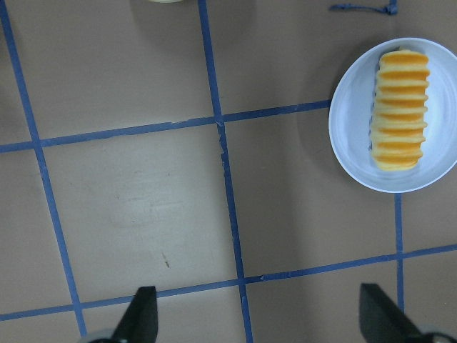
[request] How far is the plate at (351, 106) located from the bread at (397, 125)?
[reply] 64 mm
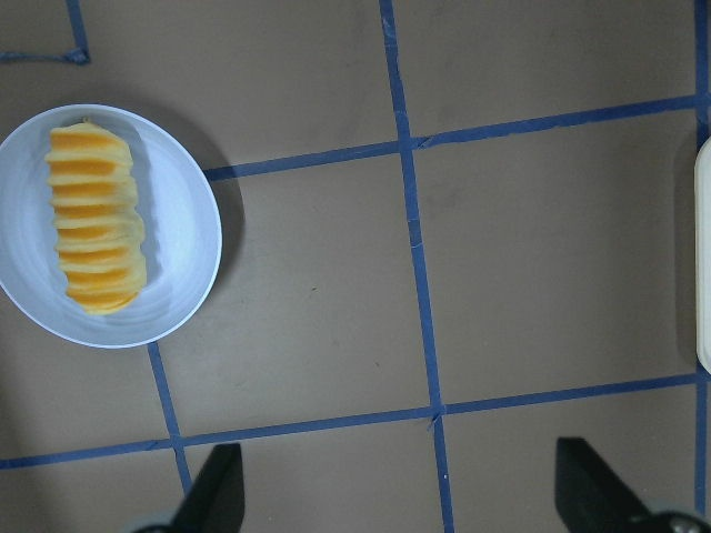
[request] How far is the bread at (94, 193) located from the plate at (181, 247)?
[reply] 80 mm
